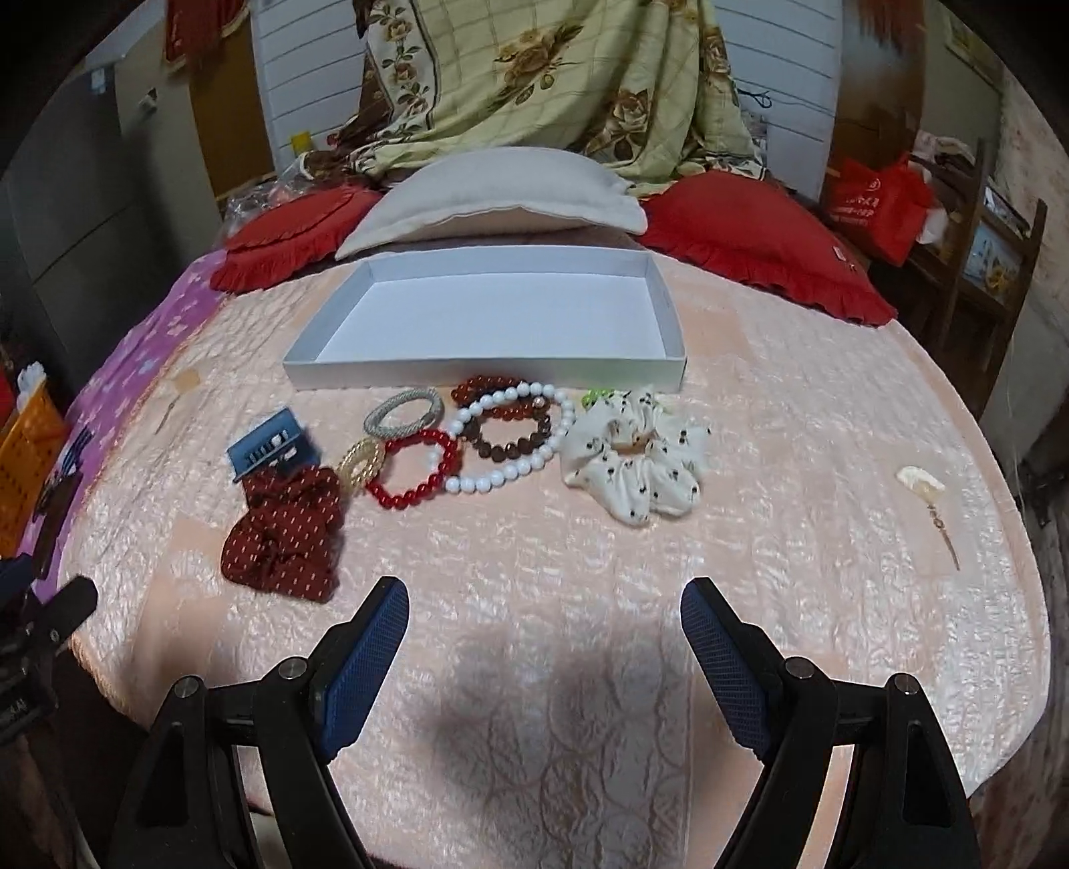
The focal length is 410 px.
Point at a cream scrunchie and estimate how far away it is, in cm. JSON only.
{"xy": [659, 478], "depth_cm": 22.1}
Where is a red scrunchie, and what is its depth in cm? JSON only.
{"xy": [276, 547], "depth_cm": 20.4}
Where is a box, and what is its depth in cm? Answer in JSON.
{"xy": [584, 318], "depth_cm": 36.6}
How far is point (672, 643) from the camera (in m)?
0.19
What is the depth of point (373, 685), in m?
0.08
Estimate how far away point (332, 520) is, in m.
0.23
